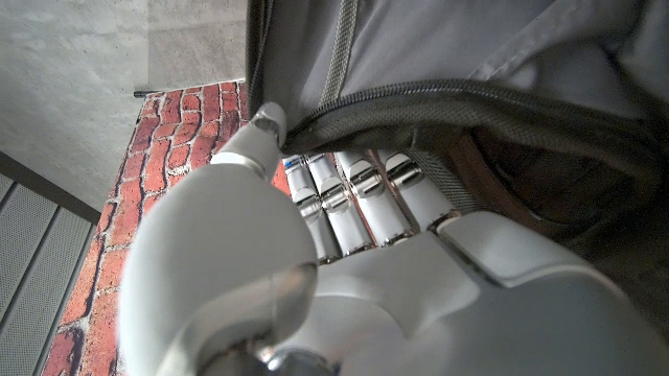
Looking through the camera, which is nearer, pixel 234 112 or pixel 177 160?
pixel 177 160

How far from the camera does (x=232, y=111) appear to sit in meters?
0.854

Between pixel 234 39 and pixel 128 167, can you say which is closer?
pixel 128 167

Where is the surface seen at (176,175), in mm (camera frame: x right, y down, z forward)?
(-429, -46, 651)

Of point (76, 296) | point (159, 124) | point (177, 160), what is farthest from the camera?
point (159, 124)

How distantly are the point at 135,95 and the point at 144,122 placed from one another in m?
0.184

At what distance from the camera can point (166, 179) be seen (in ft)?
2.138

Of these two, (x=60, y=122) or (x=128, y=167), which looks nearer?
(x=128, y=167)

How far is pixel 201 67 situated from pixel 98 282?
28.18 inches

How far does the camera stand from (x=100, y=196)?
1.262 meters

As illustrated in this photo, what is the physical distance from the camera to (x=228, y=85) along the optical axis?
3.064ft

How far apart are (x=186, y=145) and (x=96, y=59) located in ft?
1.504

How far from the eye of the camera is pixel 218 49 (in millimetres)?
841

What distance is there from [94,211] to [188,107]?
40.11 inches

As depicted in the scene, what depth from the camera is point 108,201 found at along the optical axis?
63.6 centimetres

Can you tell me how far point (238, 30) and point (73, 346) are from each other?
2.926ft

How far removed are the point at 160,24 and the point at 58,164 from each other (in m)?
0.856

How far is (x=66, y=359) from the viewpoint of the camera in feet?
1.453

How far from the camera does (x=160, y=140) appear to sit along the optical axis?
732mm

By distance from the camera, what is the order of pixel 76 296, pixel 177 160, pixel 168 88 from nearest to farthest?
pixel 76 296 → pixel 177 160 → pixel 168 88

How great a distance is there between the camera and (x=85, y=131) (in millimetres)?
969

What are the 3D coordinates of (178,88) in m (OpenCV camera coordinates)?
(-0.589, -0.380, 0.908)

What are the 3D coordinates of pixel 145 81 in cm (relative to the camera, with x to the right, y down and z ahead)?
(-68.5, -38.5, 86.9)
